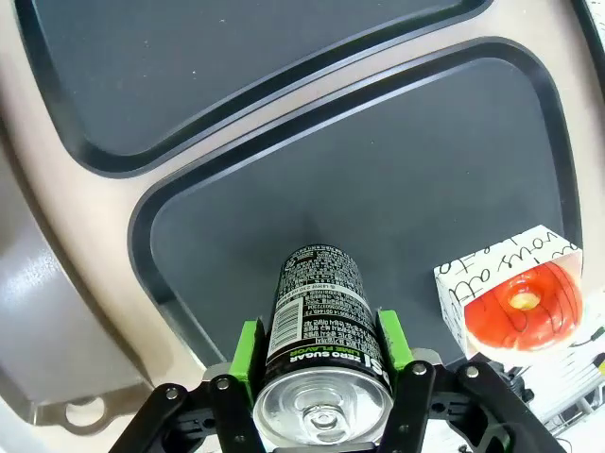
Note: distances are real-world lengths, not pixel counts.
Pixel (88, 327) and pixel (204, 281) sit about 5 inches from each other.
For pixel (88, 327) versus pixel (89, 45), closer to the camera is pixel (89, 45).
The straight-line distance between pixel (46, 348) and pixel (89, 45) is 12 inches.
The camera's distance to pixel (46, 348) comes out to 11 inches.
